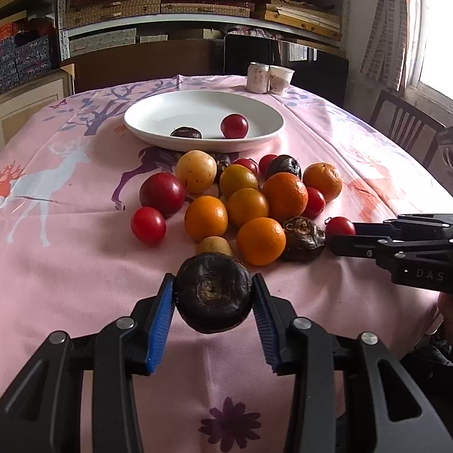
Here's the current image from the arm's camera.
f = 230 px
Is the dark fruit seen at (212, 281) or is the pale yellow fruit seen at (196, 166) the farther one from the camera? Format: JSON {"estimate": "pale yellow fruit"}
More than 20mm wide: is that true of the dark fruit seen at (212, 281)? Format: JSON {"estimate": true}
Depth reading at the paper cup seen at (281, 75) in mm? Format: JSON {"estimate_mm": 539}
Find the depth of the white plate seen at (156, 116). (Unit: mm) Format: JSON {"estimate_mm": 370}
